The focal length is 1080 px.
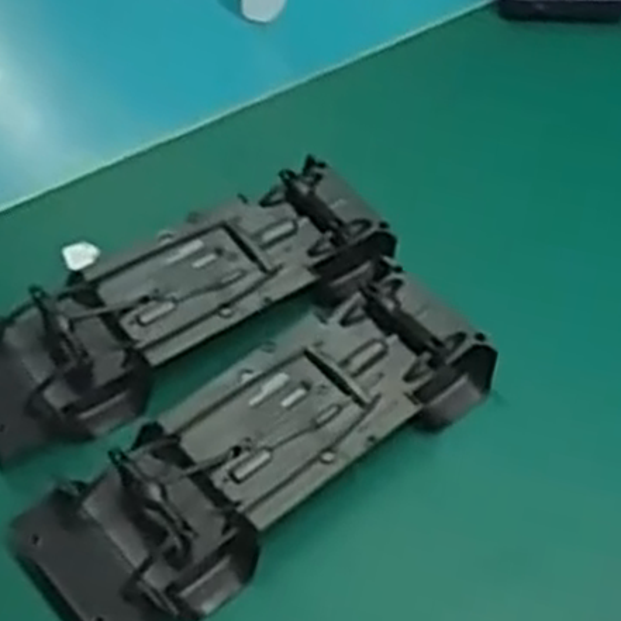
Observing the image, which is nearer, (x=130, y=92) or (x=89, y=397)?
(x=89, y=397)

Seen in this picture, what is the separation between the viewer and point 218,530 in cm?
41.5

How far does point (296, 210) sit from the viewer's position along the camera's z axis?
0.517 m

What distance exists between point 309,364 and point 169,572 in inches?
4.12

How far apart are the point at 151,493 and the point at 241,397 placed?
0.059 meters

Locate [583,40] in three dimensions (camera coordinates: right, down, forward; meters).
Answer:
(0.164, -0.163, 0.643)

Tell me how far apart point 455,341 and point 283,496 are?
10.2 centimetres

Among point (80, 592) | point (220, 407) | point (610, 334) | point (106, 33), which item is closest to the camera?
point (80, 592)

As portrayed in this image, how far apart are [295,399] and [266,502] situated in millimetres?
49

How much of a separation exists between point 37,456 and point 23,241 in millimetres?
135

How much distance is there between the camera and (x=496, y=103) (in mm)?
637

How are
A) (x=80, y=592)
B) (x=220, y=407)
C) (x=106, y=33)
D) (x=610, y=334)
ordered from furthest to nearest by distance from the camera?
(x=106, y=33) > (x=610, y=334) > (x=220, y=407) > (x=80, y=592)

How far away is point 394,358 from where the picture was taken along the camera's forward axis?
17.88 inches

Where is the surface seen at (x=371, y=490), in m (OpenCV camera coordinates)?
(0.024, 0.072, 0.433)

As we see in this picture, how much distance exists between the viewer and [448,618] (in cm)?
40.8

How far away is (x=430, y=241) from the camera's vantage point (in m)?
0.634

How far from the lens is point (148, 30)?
86.4cm

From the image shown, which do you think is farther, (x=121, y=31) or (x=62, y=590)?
(x=121, y=31)

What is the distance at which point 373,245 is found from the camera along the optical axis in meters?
0.504

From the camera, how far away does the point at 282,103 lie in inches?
23.70

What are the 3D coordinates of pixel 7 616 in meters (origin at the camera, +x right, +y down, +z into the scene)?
(-0.111, 0.113, 0.407)

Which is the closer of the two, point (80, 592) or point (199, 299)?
point (80, 592)

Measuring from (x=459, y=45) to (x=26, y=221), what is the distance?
0.271 m
